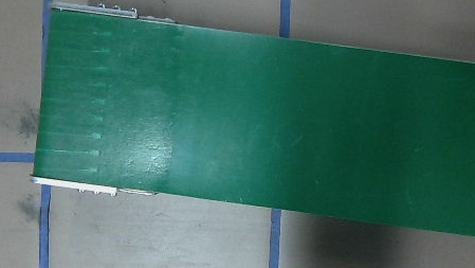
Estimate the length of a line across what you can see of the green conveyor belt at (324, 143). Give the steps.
True size ≈ 14.8 cm
Endpoints: (315, 213), (337, 45)
Size in the image = √((337 - 315)² + (213 - 45)²) = 169 px
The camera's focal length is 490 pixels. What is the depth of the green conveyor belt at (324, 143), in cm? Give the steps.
Depth = focal length × true size / size in the image = 490 × 14.8 / 169 = 42.9 cm
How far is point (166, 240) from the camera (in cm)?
51.0
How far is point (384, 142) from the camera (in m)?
0.429
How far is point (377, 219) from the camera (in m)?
0.432
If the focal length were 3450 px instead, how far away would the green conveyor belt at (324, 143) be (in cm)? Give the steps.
Depth = focal length × true size / size in the image = 3450 × 14.8 / 169 = 302.1 cm
